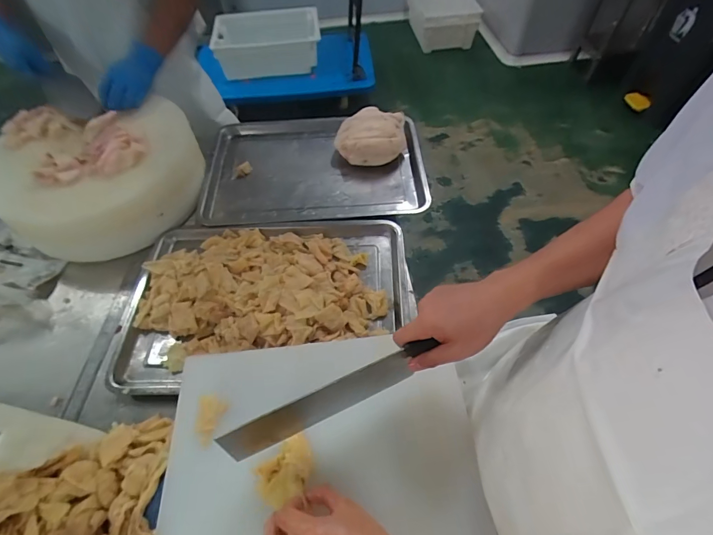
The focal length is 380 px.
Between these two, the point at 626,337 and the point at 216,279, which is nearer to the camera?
the point at 626,337

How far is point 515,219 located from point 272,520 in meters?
1.750

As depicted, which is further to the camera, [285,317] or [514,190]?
[514,190]

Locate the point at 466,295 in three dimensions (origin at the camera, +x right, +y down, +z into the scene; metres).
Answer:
(0.115, 0.029, 0.393)

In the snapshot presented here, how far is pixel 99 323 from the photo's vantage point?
67.0 centimetres

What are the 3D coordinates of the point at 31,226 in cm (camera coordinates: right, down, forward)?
(-58.4, -7.4, 67.7)

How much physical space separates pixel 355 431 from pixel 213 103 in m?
0.922

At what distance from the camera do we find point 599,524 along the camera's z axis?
0.215 meters

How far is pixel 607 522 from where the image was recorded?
208 mm

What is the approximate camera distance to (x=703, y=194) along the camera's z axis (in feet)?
0.731

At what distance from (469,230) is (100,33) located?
149.8 cm

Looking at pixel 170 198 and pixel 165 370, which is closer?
pixel 165 370

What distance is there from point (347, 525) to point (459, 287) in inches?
10.13

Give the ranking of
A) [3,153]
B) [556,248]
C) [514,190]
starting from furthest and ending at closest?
[514,190] > [3,153] > [556,248]

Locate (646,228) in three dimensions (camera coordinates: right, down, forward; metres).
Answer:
(0.213, -0.029, 0.276)

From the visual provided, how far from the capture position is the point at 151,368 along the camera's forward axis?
62.0cm

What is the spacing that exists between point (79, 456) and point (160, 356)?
0.553 feet

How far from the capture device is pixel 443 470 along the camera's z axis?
45.3 centimetres

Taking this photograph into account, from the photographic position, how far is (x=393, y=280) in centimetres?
68.0

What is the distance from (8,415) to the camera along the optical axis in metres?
0.424

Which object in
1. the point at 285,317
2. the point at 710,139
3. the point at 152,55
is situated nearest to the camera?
the point at 710,139

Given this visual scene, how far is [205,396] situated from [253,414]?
6.5cm

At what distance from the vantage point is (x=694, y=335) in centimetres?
17.1
